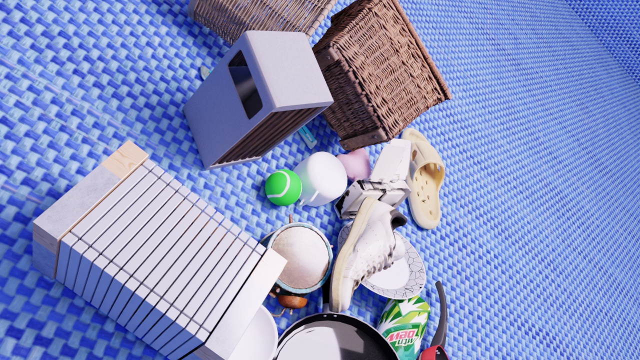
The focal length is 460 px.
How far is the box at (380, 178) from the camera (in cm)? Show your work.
Edges: (409, 140), (341, 218)
Real size ≈ 20.3 cm
Size in pixels = √((409 − 341)² + (218 − 140)²) = 103 px
Distance from the camera = focal length × real size / size in pixels = 460 × 20.3 / 103 = 90.7 cm
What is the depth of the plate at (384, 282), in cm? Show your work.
Edges: (351, 222), (400, 299)
Real size ≈ 17.7 cm
Size in pixels = √((400 − 351)² + (299 − 222)²) = 91 px
Distance from the camera = focal length × real size / size in pixels = 460 × 17.7 / 91 = 89.5 cm
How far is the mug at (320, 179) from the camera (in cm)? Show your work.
Edges: (317, 151), (317, 206)
Real size ≈ 10.4 cm
Size in pixels = 206 − 151 = 55 px
Distance from the camera = focal length × real size / size in pixels = 460 × 10.4 / 55 = 87.0 cm
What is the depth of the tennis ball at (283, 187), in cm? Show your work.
Edges: (264, 187), (301, 187)
Real size ≈ 6.6 cm
Size in pixels = 301 − 264 = 37 px
Distance from the camera = focal length × real size / size in pixels = 460 × 6.6 / 37 = 82.1 cm
